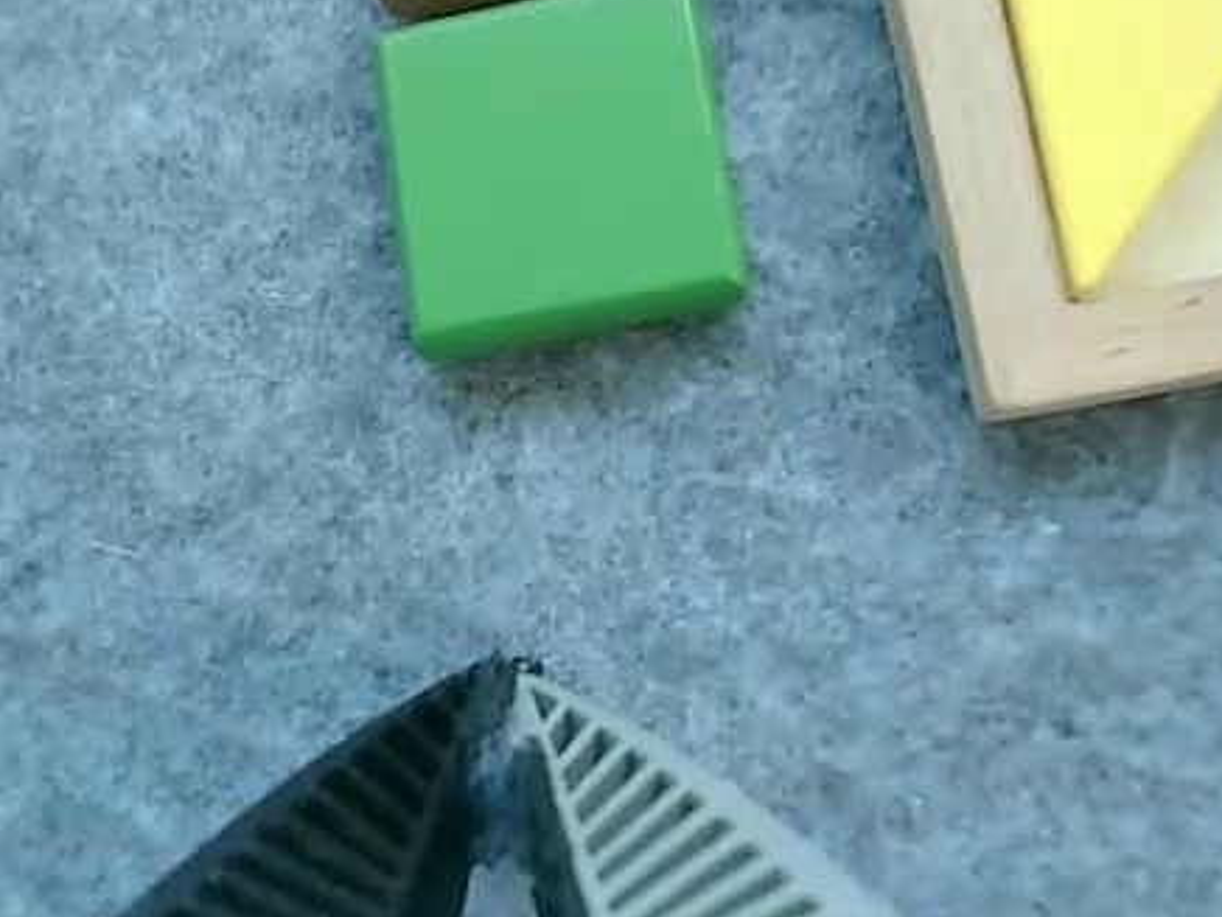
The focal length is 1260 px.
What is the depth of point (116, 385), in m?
0.142
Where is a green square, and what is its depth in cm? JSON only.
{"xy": [564, 206], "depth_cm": 12.8}
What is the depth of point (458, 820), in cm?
11.2
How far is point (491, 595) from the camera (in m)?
0.134
